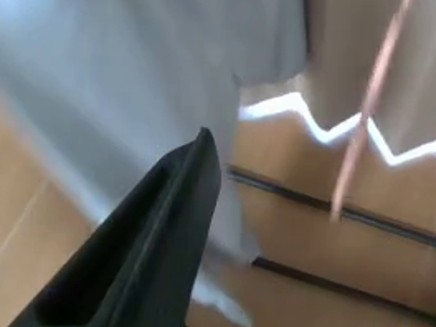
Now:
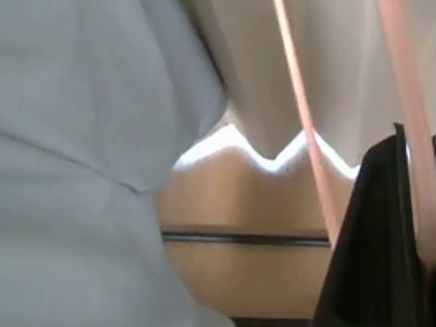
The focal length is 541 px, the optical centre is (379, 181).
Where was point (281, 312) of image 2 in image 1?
[295, 265]
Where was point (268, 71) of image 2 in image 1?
[348, 47]
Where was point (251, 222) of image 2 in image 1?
[294, 180]
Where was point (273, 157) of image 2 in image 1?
[327, 130]
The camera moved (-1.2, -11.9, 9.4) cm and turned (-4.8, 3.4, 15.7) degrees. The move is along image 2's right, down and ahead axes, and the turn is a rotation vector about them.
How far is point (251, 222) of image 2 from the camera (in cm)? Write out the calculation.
In image 1: (294, 180)
Lens distortion: small
With the camera's turn undone = (294, 180) rotated by (4.8, -3.4, -15.7) degrees = (258, 163)
Parallax in y = 163 − 222 = -59 px
Pixels from centre = 163 − 181 = -18 px
Depth = (focal length × move down − pixels from centre × move ahead) ÷ parallax = (541 × (-11.9) − (-18) × 9.4) ÷ (-59) = (-6437.9 − (-169.2)) ÷ (-59) = -6268.7 ÷ (-59) = 106.2 cm
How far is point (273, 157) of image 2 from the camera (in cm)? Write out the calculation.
In image 1: (327, 130)
Lens distortion: small
With the camera's turn undone = (327, 130) rotated by (4.8, -3.4, -15.7) degrees = (276, 105)
Parallax in y = 105 − 157 = -52 px
Pixels from centre = 105 − 181 = -76 px
Depth = (focal length × move down − pixels from centre × move ahead) ÷ parallax = (541 × (-11.9) − (-76) × 9.4) ÷ (-52) = (-6437.9 − (-714.4)) ÷ (-52) = -5723.5 ÷ (-52) = 110.1 cm
